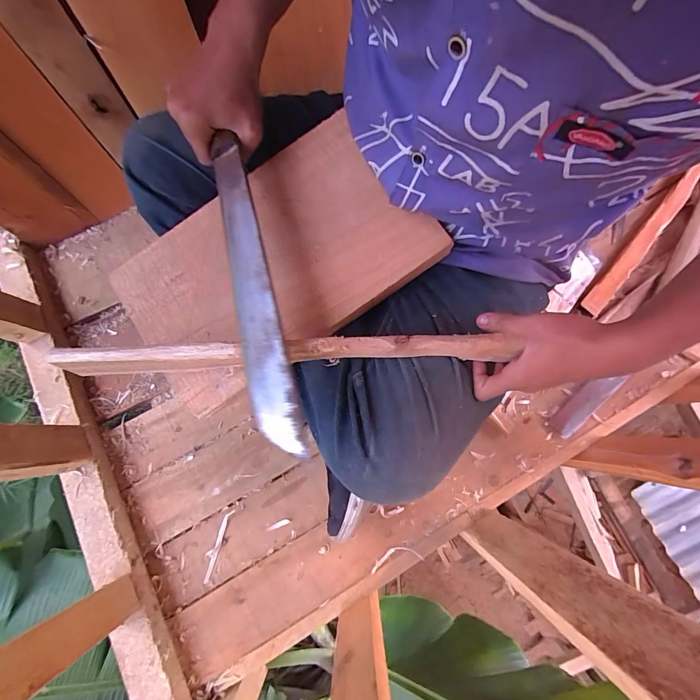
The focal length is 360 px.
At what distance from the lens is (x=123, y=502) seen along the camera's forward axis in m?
0.493

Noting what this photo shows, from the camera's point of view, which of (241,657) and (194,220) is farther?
(241,657)

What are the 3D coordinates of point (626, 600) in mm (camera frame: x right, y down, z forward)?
(190, 172, 247)

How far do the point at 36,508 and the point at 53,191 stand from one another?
228.8cm

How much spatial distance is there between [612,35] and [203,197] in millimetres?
391

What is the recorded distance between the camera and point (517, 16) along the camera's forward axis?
0.577 feet

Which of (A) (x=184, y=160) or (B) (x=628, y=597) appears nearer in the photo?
(B) (x=628, y=597)

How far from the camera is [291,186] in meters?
0.400

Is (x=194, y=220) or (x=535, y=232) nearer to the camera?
(x=535, y=232)

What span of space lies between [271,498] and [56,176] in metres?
0.559

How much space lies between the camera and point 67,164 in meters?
0.515

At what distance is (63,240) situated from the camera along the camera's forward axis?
609mm

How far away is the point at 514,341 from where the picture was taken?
32.8 cm

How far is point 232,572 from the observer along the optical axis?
48.3cm

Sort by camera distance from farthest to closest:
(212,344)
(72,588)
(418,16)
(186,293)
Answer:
(72,588) > (186,293) > (212,344) > (418,16)

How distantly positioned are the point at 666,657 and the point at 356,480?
0.220 m

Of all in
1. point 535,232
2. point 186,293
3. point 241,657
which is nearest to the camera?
point 535,232

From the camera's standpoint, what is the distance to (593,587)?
0.890ft

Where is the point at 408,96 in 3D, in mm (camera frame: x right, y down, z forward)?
(49, -211, 298)

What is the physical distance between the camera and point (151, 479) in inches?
20.12

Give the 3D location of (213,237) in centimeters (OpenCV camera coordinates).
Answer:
(-15.1, -12.5, 39.8)

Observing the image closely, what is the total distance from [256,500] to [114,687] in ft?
2.937

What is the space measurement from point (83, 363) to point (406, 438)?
0.954 ft
